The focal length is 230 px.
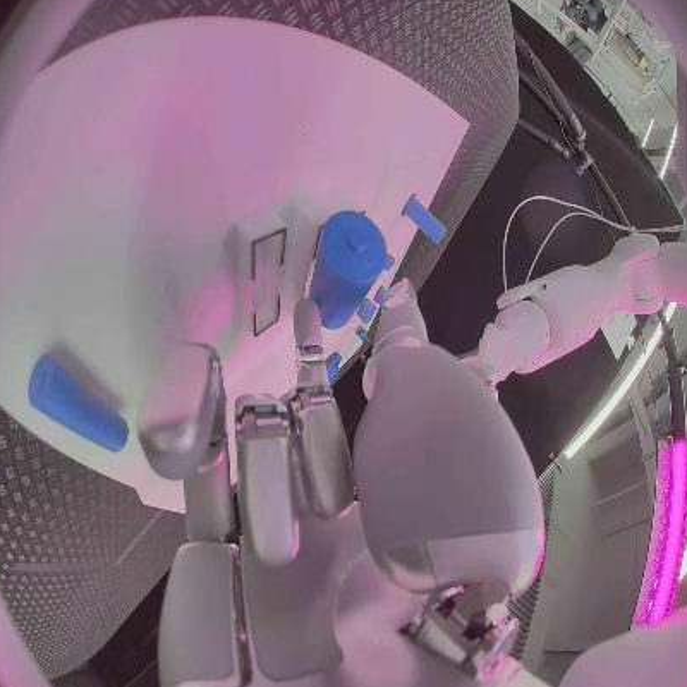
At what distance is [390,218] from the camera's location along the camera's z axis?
0.663ft

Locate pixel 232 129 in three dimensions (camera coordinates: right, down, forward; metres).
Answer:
(-0.039, -0.060, 0.063)

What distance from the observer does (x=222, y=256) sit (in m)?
0.09

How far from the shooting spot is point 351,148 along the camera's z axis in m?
0.11

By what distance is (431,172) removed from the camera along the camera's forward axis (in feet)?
0.69

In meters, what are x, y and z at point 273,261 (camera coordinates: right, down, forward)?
(-0.033, -0.031, 0.106)

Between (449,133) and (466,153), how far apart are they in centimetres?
11.7

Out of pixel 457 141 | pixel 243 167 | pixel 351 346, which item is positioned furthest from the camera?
pixel 351 346

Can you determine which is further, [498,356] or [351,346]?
[351,346]

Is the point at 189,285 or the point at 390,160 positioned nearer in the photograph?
the point at 189,285

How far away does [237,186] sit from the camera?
79 millimetres

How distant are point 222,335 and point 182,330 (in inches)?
1.12

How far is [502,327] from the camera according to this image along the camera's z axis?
0.927 ft

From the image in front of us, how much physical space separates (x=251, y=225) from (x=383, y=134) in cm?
9.5

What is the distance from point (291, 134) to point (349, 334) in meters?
0.27

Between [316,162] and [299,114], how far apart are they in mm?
24

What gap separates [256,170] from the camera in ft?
0.27

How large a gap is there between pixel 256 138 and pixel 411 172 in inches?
5.93

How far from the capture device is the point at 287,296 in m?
0.13

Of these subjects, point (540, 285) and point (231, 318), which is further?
point (540, 285)

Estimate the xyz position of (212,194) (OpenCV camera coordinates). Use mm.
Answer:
(-49, -45, 72)

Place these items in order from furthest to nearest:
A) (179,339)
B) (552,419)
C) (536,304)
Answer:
1. (552,419)
2. (536,304)
3. (179,339)

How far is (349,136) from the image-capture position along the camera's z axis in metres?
0.10
